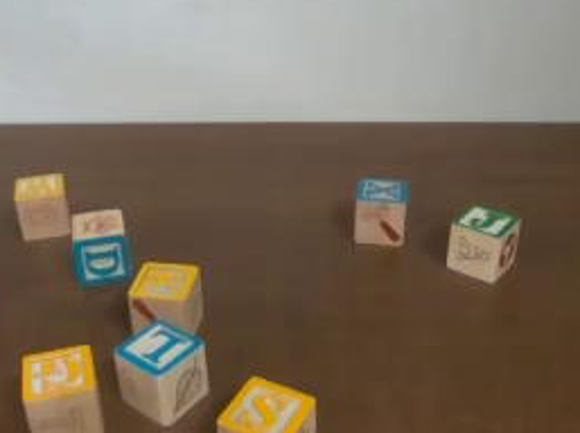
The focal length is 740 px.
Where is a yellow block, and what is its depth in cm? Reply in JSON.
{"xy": [269, 411], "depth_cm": 29.4}
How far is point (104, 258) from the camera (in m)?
0.439
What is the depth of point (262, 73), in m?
0.635
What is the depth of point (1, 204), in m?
0.538
